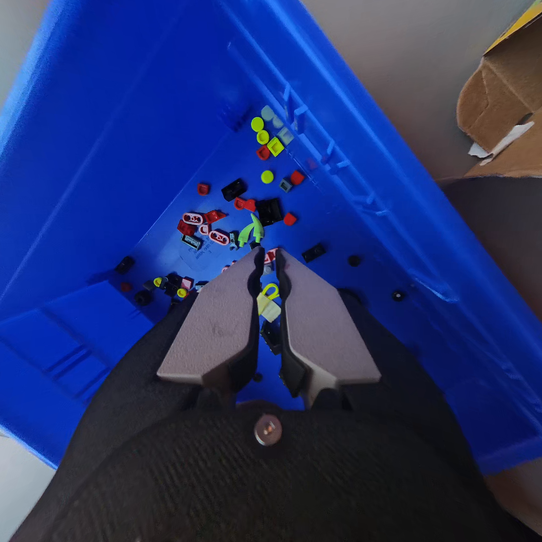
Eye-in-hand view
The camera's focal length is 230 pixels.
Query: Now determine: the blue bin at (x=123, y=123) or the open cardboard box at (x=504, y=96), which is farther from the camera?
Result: the open cardboard box
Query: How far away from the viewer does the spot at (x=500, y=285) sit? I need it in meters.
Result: 0.064 m
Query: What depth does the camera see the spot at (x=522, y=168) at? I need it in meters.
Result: 0.102 m
